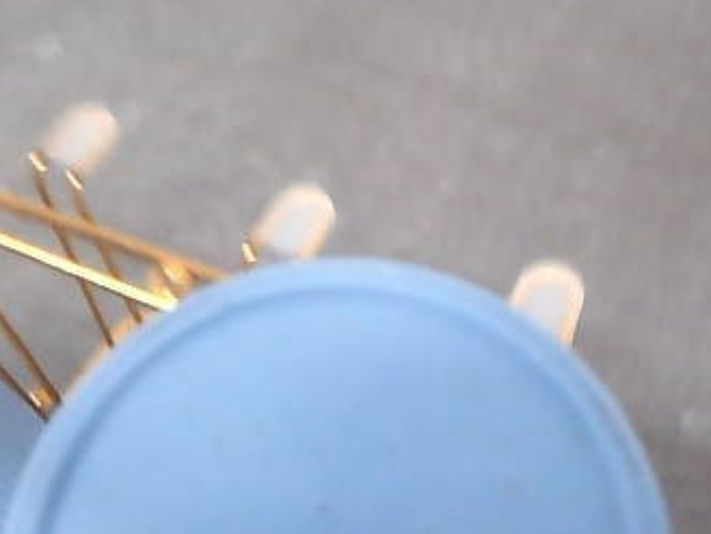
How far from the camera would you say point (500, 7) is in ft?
1.807

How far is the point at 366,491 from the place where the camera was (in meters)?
0.083

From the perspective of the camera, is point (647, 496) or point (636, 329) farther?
point (636, 329)

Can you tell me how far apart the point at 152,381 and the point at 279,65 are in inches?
18.35

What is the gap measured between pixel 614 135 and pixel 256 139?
179mm

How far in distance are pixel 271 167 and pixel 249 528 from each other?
421mm

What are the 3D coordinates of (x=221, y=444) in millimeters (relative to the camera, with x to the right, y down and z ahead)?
(-12, 16, 86)

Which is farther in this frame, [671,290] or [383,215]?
[383,215]

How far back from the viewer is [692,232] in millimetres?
447

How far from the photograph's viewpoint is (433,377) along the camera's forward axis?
0.286ft

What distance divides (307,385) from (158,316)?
0.016m

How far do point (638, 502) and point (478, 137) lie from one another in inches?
16.59

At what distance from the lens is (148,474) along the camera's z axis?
0.085 metres

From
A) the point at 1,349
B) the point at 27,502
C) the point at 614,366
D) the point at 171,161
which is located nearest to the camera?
the point at 27,502

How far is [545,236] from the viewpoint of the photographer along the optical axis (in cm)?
45.3

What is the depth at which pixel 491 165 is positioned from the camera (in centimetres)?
48.3

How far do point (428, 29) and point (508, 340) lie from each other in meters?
0.477

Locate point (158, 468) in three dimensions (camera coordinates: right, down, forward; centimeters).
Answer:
(-1.7, 1.8, 8.5)

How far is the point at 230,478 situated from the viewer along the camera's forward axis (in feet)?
0.276

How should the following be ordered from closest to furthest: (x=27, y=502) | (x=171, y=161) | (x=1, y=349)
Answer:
1. (x=27, y=502)
2. (x=1, y=349)
3. (x=171, y=161)

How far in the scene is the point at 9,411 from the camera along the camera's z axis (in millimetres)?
303

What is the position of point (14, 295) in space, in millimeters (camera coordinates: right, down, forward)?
(-161, 13, 463)
